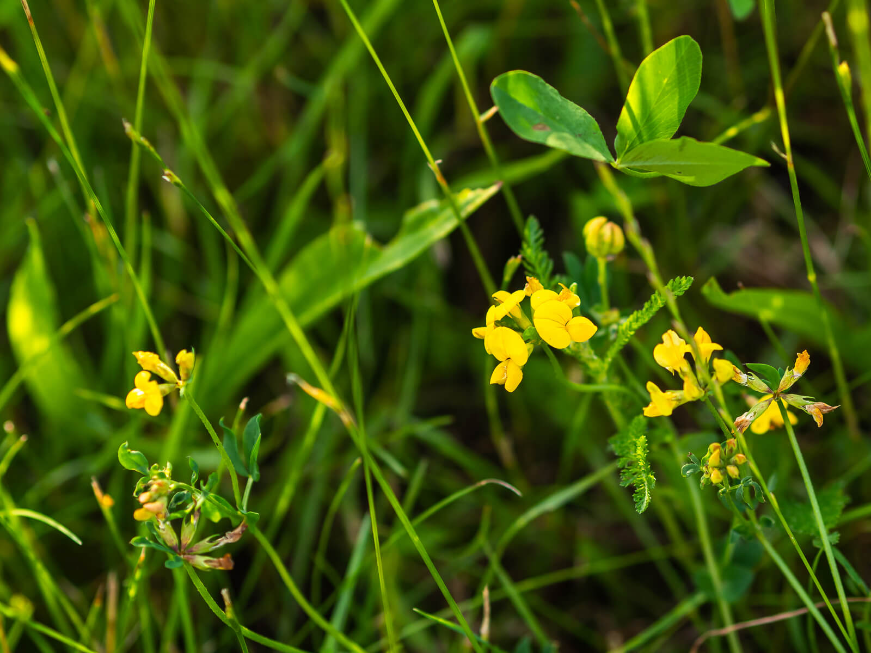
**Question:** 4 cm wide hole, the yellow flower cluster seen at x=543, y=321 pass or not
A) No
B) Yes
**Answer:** B)

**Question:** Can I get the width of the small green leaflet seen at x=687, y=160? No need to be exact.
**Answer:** 1 cm

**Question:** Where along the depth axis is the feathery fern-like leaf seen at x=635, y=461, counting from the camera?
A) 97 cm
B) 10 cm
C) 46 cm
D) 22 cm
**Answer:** D)

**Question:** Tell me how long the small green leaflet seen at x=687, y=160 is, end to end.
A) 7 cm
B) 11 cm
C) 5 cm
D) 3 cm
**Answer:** D)

